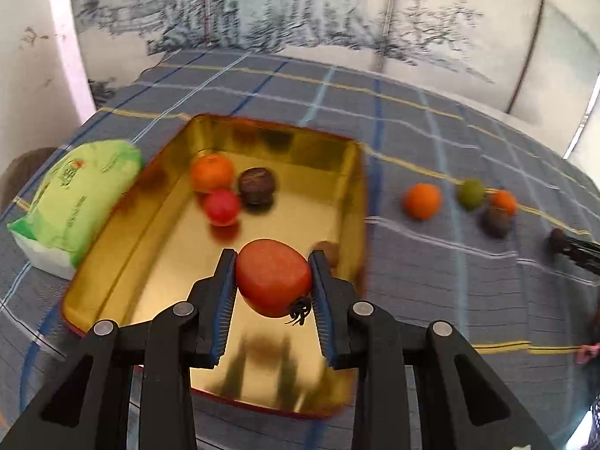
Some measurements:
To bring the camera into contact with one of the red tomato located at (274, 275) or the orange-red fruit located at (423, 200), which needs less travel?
The red tomato.

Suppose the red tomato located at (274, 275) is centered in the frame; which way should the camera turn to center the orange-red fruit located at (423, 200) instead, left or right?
Right.

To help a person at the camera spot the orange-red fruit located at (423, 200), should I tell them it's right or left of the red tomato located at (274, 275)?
Right.

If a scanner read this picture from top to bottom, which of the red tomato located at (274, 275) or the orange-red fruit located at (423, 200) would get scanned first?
The orange-red fruit.

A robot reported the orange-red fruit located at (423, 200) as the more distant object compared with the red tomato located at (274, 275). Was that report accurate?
Yes.

